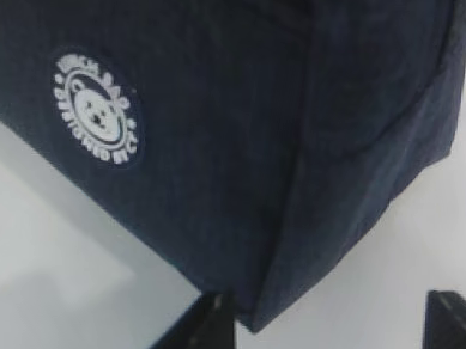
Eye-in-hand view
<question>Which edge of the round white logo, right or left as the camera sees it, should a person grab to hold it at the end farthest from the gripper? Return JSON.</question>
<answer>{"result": "left"}</answer>
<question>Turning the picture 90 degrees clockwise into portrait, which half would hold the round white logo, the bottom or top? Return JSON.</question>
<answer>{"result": "top"}</answer>
